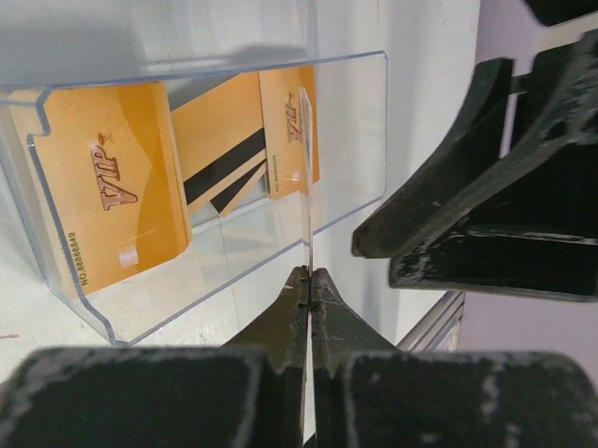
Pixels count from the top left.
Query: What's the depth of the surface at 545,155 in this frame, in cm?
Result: 14.2 centimetres.
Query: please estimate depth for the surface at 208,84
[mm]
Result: 230 millimetres.
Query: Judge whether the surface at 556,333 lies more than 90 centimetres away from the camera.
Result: No.
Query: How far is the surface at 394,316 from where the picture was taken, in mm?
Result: 499 millimetres.
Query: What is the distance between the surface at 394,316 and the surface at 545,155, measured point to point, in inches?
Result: 15.1 inches.
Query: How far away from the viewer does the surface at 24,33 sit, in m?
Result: 0.163 metres.
